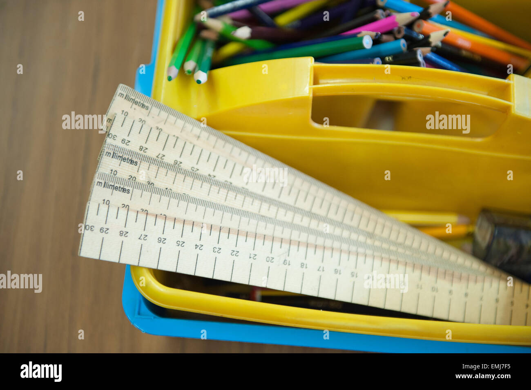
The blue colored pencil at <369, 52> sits 13 in from the camera.
